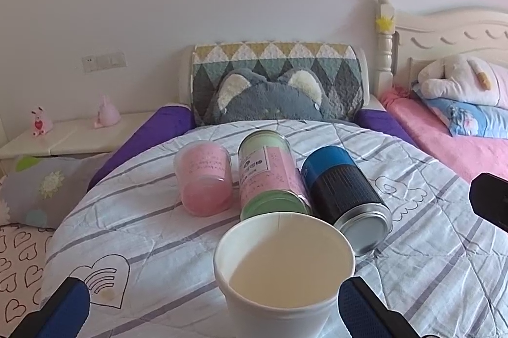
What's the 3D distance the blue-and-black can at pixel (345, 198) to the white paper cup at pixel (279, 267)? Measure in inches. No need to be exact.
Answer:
4 in.
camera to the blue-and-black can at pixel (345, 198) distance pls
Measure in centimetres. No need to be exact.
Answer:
24 cm.
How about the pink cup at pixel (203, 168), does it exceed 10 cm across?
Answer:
Nope.
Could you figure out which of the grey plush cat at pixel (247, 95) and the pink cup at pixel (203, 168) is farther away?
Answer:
The grey plush cat.
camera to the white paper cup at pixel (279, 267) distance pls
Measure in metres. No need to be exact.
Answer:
0.19 m.
